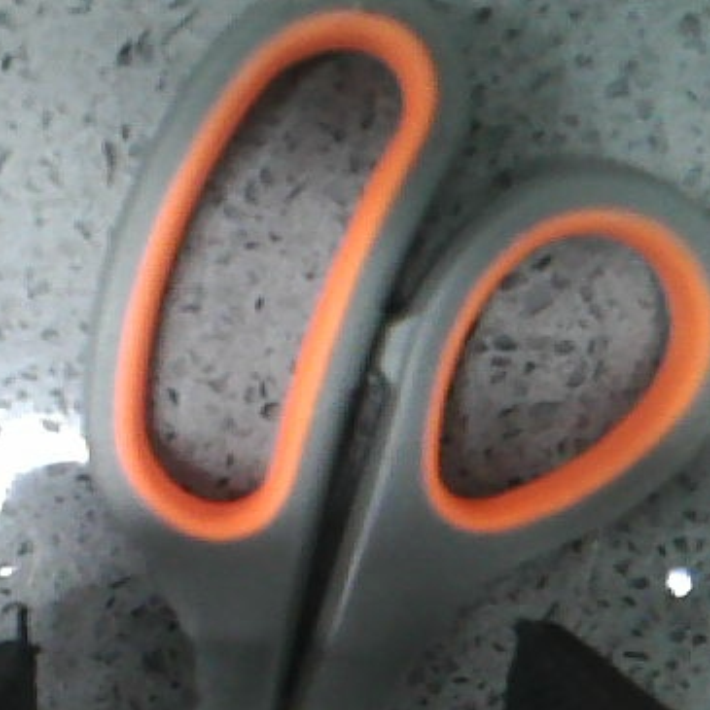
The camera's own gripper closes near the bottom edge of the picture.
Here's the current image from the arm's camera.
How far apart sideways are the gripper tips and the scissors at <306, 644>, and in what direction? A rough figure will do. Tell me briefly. Probably 3 mm right.
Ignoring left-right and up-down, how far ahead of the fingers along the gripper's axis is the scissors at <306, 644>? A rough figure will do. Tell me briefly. The scissors at <306, 644>: 8 mm.
